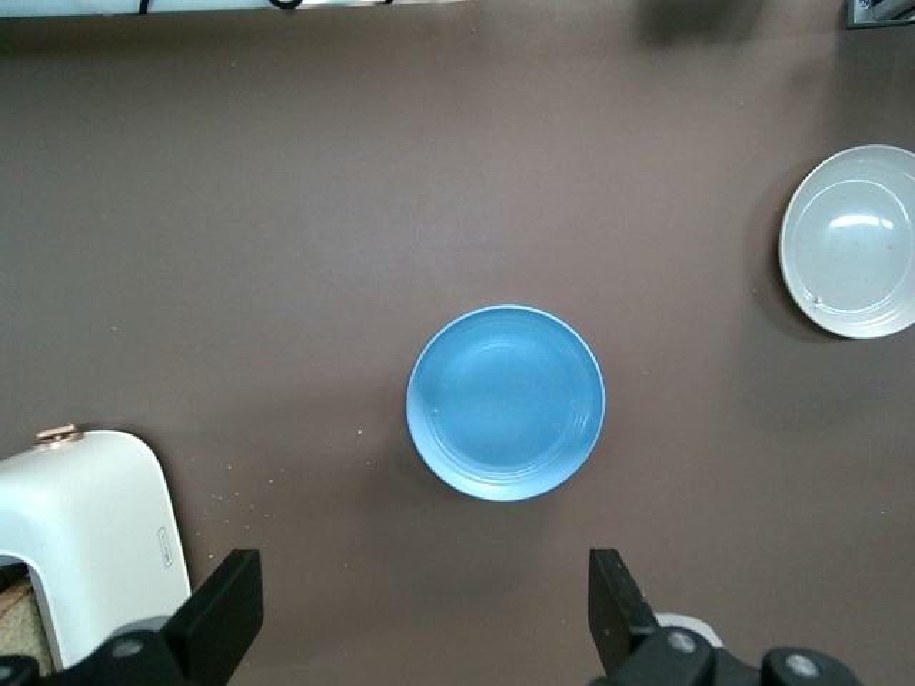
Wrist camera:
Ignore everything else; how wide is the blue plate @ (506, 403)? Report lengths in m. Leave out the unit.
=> 0.196
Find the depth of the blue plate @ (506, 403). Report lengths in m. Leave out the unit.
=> 0.567
